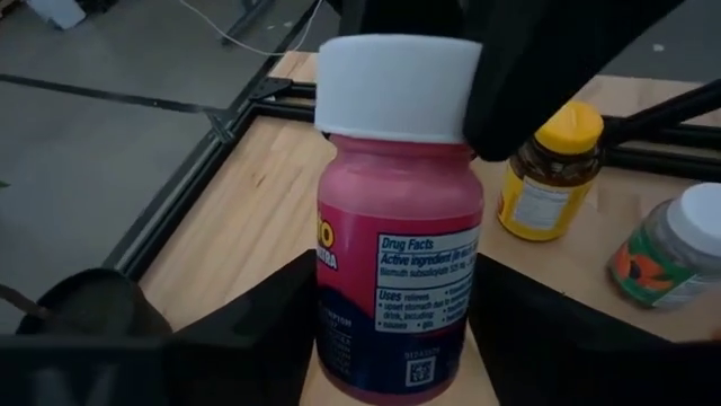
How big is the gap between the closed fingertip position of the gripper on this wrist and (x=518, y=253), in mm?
300

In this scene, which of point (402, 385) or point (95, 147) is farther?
point (95, 147)

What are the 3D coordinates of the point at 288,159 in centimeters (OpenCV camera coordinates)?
(-11.4, -7.2, 56.2)

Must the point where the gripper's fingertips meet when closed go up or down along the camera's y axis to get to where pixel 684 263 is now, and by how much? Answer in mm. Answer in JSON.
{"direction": "down", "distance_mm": 21}

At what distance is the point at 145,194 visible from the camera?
5.882 ft

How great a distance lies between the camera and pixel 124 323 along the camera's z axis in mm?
342

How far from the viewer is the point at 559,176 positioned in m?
0.292

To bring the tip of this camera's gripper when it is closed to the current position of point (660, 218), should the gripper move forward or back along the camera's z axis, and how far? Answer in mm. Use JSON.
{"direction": "forward", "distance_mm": 155}

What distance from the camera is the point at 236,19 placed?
2.682 metres

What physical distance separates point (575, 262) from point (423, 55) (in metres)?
0.361

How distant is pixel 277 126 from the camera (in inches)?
24.05

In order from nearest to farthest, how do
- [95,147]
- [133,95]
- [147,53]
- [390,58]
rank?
[390,58], [95,147], [133,95], [147,53]

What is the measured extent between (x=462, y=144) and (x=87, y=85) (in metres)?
3.184

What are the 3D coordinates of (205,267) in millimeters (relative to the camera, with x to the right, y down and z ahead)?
(-204, 79, 472)

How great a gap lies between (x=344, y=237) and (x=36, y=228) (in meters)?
2.337

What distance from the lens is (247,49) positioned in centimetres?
243.0

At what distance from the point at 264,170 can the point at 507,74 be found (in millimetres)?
529

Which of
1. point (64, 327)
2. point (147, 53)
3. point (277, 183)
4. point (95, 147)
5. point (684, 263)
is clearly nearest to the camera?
point (684, 263)

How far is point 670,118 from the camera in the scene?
0.379 m

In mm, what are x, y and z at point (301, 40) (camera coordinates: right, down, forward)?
(-401, -1086, 2373)

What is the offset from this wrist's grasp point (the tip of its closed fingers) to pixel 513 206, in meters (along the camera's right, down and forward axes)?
(0.133, -0.019, 0.237)

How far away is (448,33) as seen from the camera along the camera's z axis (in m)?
0.117

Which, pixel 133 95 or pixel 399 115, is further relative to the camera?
pixel 133 95

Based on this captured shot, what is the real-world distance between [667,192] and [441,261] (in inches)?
19.64

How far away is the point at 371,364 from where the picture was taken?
80mm

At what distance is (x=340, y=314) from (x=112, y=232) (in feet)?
6.496

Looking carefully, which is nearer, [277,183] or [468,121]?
[468,121]
